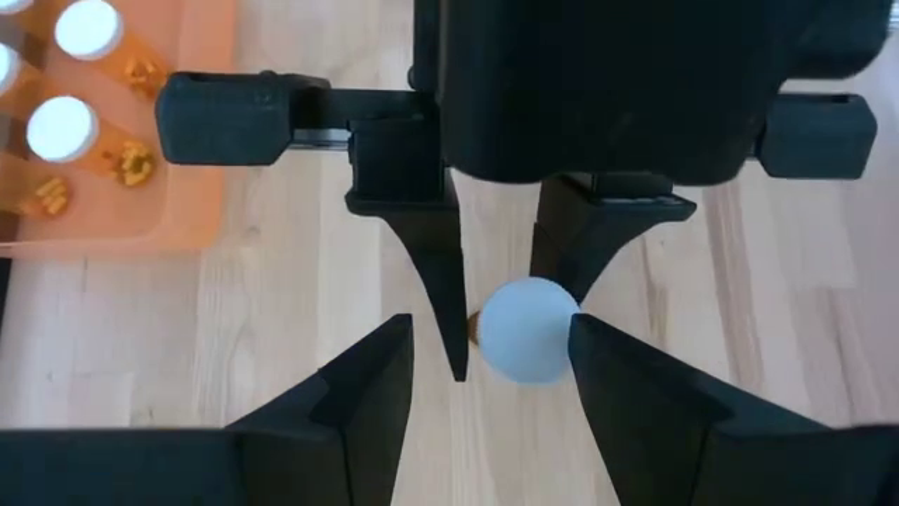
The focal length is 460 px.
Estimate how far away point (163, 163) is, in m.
0.363
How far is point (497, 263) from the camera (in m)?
0.326
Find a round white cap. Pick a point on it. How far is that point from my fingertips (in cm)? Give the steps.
Where the fingertips would meet: at (495, 336), depth ≈ 11.0 cm
Round white cap: at (527, 328), depth ≈ 11.1 cm
Ahead = object depth − fingertip depth = 11.1 − 11.0 = 0.1 cm
Right of the fingertips ≈ 0.8 cm
Down from the fingertips ≈ -0.2 cm
Distance = √(ahead² + right² + down²) = √(0.1² + 0.8² + (-0.2)²) = 0.8 cm
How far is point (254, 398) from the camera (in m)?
0.323
